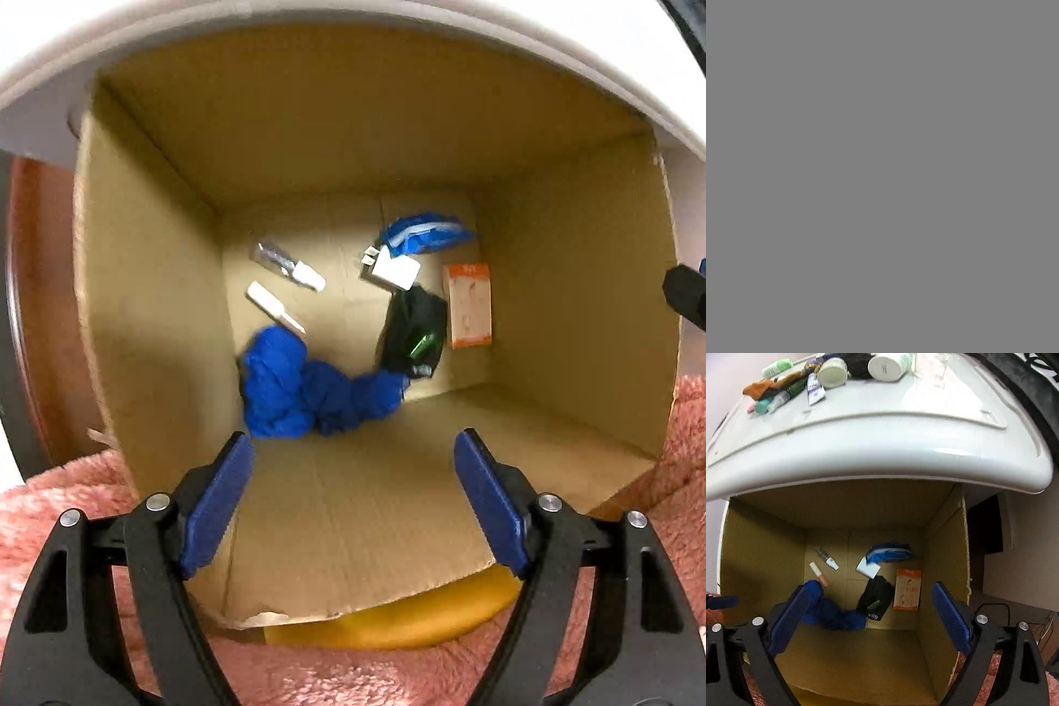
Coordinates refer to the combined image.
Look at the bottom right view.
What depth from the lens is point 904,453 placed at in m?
0.128

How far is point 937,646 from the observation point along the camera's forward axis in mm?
200

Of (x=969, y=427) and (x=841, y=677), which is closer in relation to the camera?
(x=969, y=427)

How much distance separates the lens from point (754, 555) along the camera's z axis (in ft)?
0.836

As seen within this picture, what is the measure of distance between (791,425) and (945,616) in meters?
0.243

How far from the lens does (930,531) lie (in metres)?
0.336

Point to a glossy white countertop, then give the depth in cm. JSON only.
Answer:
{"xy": [869, 442], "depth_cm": 13.4}

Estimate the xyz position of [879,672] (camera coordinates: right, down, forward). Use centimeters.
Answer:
(0.1, 23.7, 20.1)

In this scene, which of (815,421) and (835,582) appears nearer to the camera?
(815,421)

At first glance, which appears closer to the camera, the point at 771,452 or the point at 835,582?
the point at 771,452

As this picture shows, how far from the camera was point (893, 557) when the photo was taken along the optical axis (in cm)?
41.4

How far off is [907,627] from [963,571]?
31.5cm

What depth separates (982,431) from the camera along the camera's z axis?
0.132 m

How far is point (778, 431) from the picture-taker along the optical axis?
0.507ft

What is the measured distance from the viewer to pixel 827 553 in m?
0.451

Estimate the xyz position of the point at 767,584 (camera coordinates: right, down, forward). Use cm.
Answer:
(-25.0, 11.7, 28.4)

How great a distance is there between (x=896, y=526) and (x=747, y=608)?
0.386 m

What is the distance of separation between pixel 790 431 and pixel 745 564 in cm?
24.4
